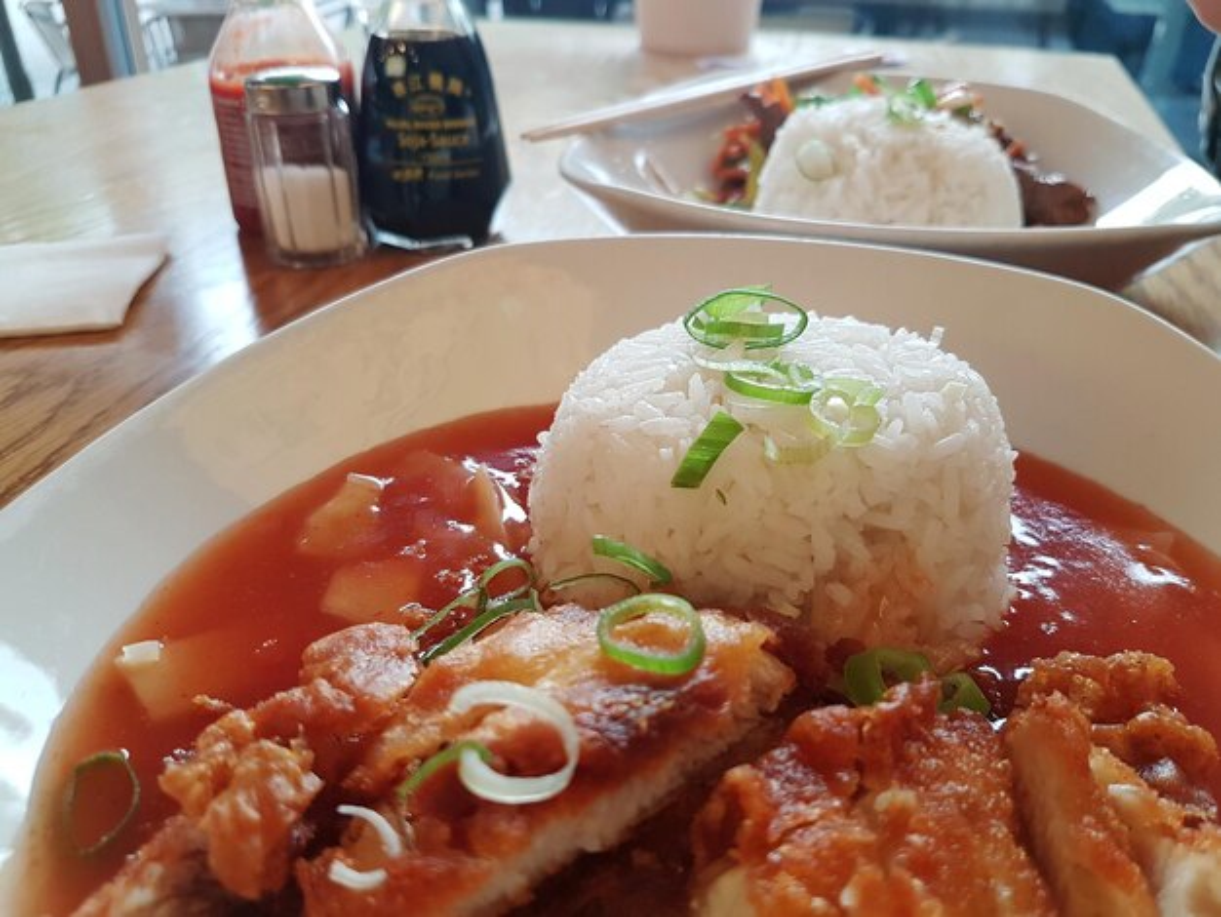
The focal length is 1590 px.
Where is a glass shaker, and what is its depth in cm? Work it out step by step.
Pixel: (305, 166)
Opposite edges: (287, 67), (320, 266)
Size in pixels = √((320 − 287)² + (266 − 67)²) = 202 px
Actual size ≈ 8.5 cm
Depth = focal length × actual size ÷ size in pixels = 1590 × 8.5 ÷ 202 = 66.9 cm
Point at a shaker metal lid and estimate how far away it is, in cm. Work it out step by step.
Pixel: (293, 90)
Opposite edges: (246, 94), (340, 86)
Size in pixels = √((340 − 246)² + (94 − 86)²) = 94 px
Actual size ≈ 3.9 cm
Depth = focal length × actual size ÷ size in pixels = 1590 × 3.9 ÷ 94 = 66.0 cm
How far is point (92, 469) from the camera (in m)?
0.46
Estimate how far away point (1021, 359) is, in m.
0.56
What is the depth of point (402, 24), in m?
0.68
